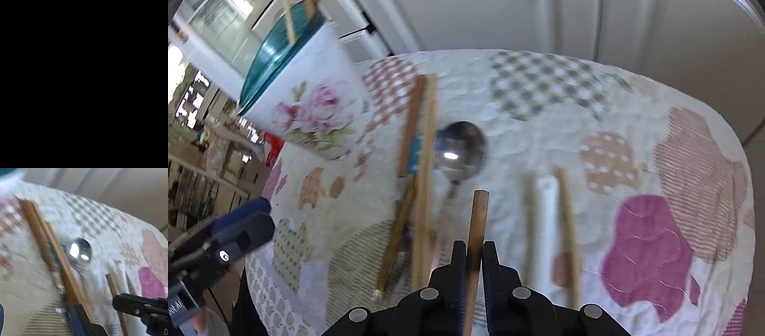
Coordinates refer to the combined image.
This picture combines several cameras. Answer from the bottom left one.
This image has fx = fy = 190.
point [74, 314] vs point [16, 196], which is further away
Point [16, 196] is deeper.
From where the camera stands, is point [155, 262] or point [43, 275] closer?
Point [43, 275] is closest.
More than 200 mm between the camera and point [69, 189]? Return a boolean.
True
Of point [33, 179] and point [121, 318], which is a longer way from the camera?
Point [33, 179].
How far from point [33, 179] is point [16, 196]?
Best guess: 243 mm.
